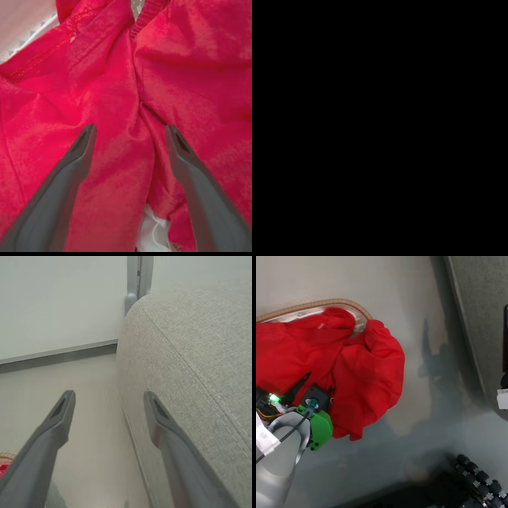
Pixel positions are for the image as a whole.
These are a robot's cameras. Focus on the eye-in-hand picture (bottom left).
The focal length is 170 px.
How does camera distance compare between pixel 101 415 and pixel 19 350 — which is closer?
pixel 101 415

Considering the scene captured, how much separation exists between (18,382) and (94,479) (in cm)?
45.6

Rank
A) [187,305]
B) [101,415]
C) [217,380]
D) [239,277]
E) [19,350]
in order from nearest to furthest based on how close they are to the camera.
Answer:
[217,380] < [187,305] < [239,277] < [101,415] < [19,350]

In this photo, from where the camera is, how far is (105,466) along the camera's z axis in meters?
0.42

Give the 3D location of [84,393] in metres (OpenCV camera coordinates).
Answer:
(-0.138, 0.039, 0.569)

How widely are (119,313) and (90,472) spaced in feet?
1.61

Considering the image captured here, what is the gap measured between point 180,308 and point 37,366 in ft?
1.99

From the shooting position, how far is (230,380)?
0.16 meters

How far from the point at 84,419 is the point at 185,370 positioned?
38.7 centimetres

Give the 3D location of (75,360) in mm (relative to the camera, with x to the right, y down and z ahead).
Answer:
(-206, -88, 683)

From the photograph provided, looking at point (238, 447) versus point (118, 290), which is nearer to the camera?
point (238, 447)

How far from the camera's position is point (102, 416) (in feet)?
1.67

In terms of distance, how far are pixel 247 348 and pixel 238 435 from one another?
8.2 centimetres

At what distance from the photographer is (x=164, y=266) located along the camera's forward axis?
0.53 m

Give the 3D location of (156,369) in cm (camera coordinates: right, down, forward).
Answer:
(3.6, -1.5, 21.5)

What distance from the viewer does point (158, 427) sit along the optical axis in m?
0.09

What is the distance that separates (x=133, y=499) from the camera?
373mm

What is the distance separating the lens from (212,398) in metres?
0.16

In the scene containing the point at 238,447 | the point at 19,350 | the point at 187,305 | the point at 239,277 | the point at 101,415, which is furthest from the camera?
the point at 19,350

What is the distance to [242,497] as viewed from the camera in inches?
4.84

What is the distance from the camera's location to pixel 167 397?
0.631 feet

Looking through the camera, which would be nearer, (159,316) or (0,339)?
(159,316)

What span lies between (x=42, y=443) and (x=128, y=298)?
0.56 meters
